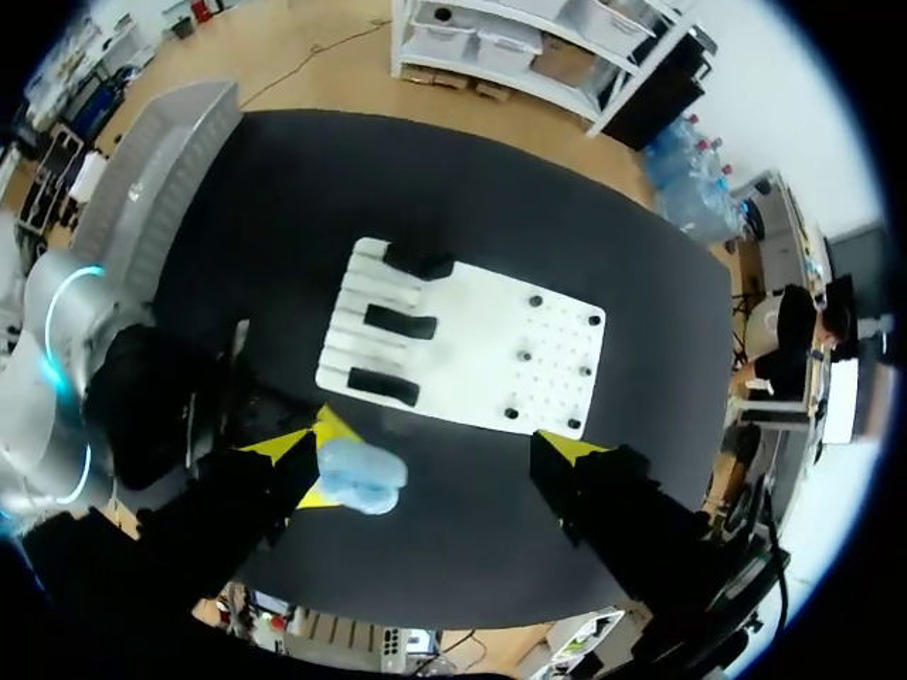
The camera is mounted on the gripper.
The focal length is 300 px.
estimated depth of the board:
0.300 metres
width of the board in scene:
0.160 metres
the case distance from viewpoint:
0.139 metres
